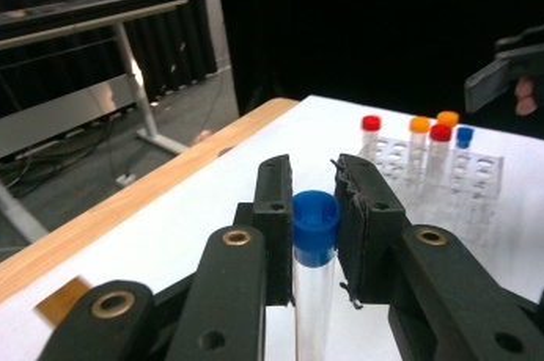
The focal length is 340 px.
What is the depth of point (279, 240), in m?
0.076
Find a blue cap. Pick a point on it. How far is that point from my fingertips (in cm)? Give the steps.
Where the fingertips would meet: pixel (310, 195), depth ≈ 11.4 cm
Blue cap: pixel (315, 203), depth ≈ 9.2 cm
Ahead = object depth − fingertip depth = 9.2 − 11.4 = -2.2 cm
Right of the fingertips ≈ -0.1 cm
Down from the fingertips ≈ 0.1 cm
Distance = √(ahead² + right² + down²) = √((-2.2)² + (-0.1)² + 0.1²) = 2.2 cm
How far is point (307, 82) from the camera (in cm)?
151.6
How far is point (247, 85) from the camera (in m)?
1.677
